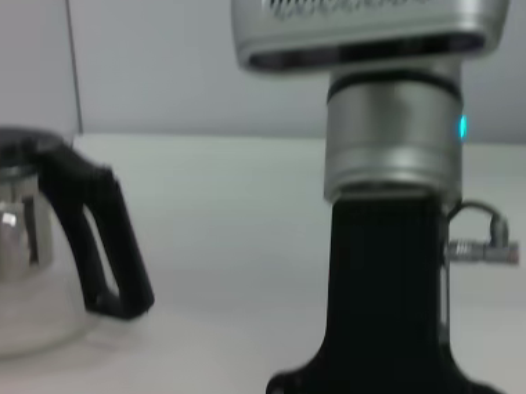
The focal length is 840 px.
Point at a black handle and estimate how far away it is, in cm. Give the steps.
Location: (75, 184)
Edge pixels: (62, 143), (131, 319)
Apparent size = √((131 - 62)² + (319 - 143)²) = 189 px
Physical size ≈ 10.6 cm
Depth = focal length · physical size / apparent size = 840 · 10.6 / 189 = 47.1 cm
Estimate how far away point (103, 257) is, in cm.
51.1
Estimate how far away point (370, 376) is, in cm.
29.3
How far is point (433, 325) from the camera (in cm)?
29.1
